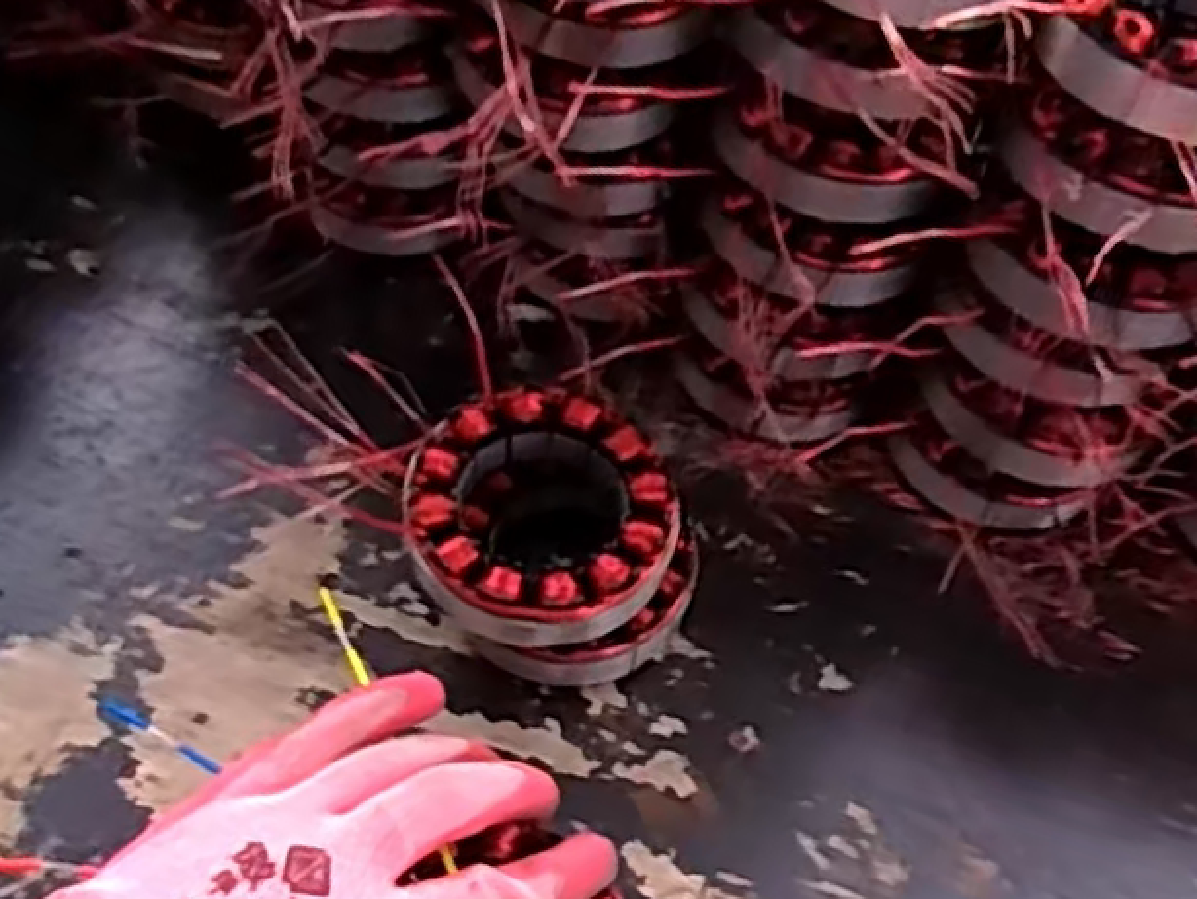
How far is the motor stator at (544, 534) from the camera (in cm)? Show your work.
Endpoints: (544, 386), (544, 684)
Physical size: about 9.9 cm
Size in pixels = 684 - 386 = 298 px
Focal length: about 1230 px
Distance from the camera = focal length * physical size / size in pixels = 1230 * 9.9 / 298 = 40.9 cm
